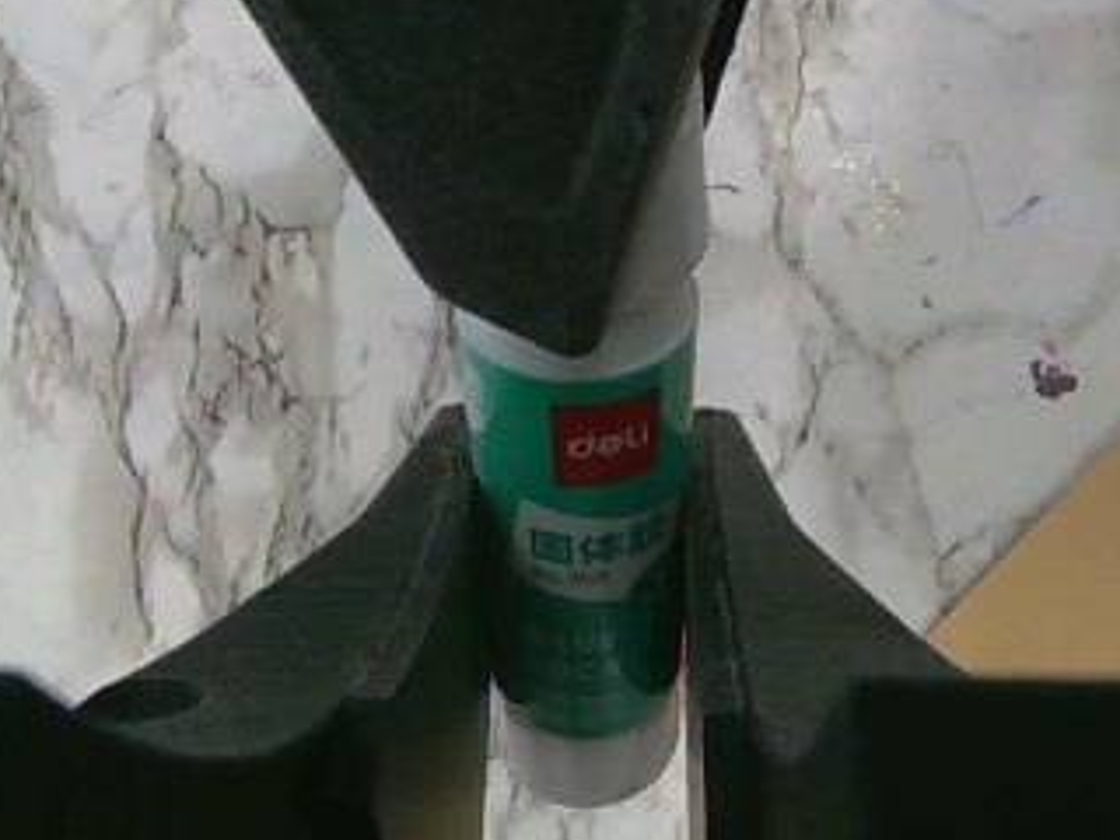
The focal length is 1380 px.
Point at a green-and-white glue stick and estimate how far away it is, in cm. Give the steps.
Location: (582, 442)
Endpoints: (473, 444), (686, 456)
Apparent span = √((686 - 473)² + (456 - 444)²) = 213 px
Physical span ≈ 1.8 cm
Distance = focal length × physical span / apparent span = 1380 × 1.8 / 213 = 11.7 cm
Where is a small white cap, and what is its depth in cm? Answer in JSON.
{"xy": [572, 775], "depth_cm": 4.2}
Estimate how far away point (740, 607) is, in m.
0.090
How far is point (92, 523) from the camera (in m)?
0.325
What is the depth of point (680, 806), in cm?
3.1
